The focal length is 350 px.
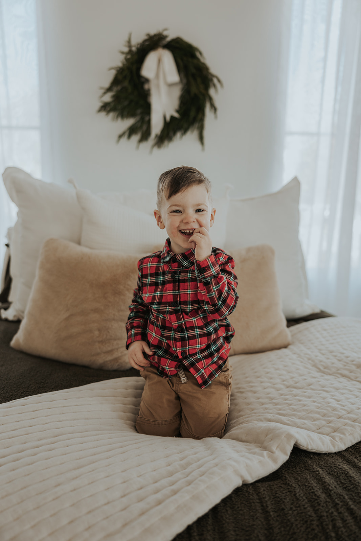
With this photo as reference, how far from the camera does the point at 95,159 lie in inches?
74.7

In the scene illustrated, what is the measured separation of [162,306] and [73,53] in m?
1.59

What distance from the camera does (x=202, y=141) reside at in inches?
75.6

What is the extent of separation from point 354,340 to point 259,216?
23.5 inches

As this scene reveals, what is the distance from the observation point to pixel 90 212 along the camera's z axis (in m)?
1.26

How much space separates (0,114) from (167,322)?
1.64 metres

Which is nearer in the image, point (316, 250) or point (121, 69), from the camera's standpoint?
point (121, 69)

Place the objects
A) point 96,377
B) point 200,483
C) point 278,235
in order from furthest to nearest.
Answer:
point 278,235, point 96,377, point 200,483

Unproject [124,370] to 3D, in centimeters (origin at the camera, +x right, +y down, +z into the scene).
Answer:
(-17, 31, 111)

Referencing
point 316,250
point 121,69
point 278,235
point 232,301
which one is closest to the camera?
point 232,301

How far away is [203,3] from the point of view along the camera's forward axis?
5.92ft

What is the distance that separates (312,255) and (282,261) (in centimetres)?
81

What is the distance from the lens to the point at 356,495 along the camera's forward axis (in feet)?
1.90

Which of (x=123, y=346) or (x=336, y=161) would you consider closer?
(x=123, y=346)

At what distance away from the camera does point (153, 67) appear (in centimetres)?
174

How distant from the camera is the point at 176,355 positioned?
875 millimetres

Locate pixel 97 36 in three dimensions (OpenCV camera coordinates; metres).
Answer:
(-0.42, -1.19, 1.79)

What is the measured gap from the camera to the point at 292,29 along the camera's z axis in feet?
6.15

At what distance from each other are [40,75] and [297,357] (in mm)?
1801

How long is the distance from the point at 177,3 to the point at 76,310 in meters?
1.66

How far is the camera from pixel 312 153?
2.04 meters

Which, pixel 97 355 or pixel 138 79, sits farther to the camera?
pixel 138 79

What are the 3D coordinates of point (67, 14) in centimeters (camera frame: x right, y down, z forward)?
(-56, -128, 176)
